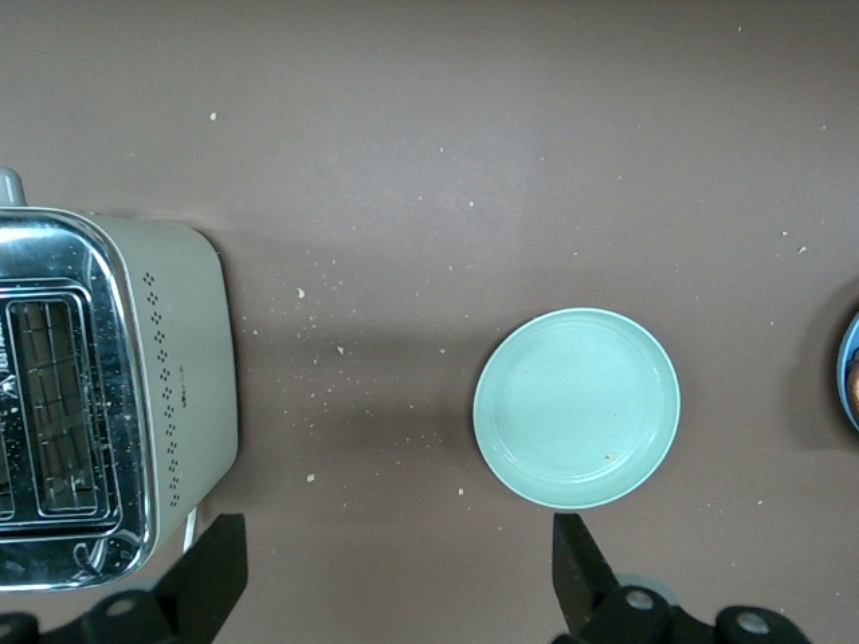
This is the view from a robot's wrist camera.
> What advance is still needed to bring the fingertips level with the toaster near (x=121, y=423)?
Only counting the approach direction, the toaster near (x=121, y=423) is forward of the fingertip plane by 15.6 centimeters.
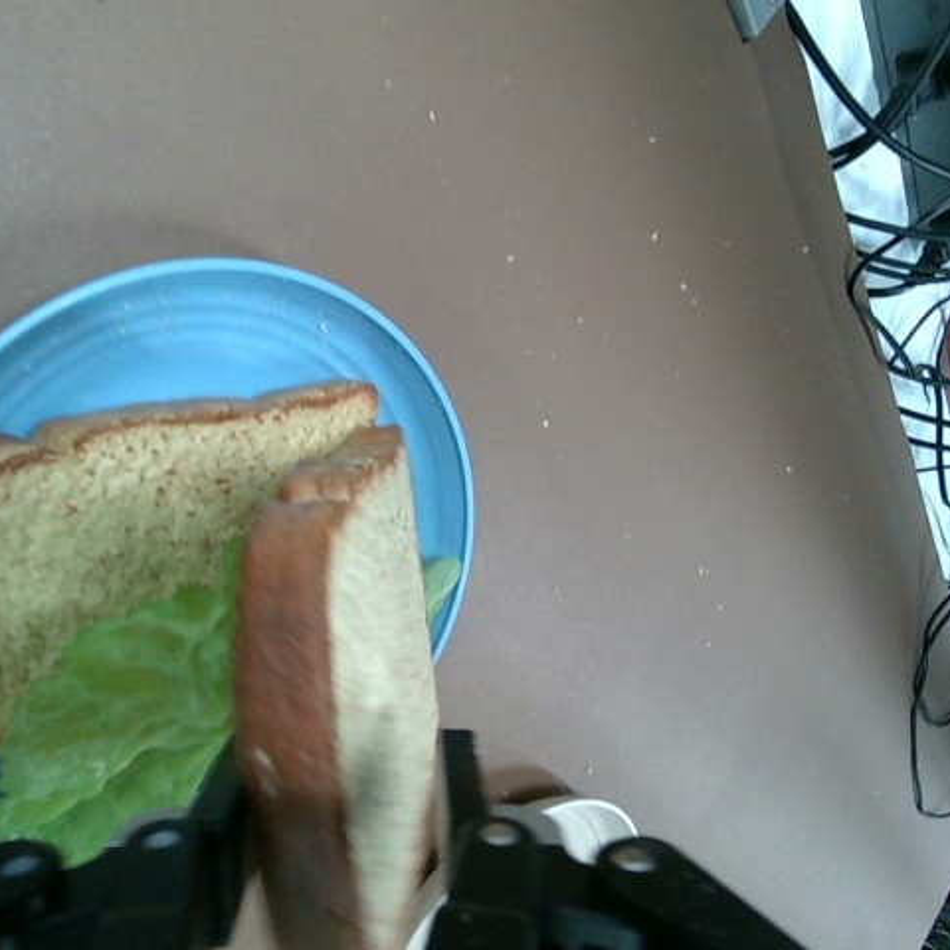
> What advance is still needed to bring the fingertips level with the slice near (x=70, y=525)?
Only counting the approach direction, the slice near (x=70, y=525) is forward of the fingertip plane by 5.5 centimeters.
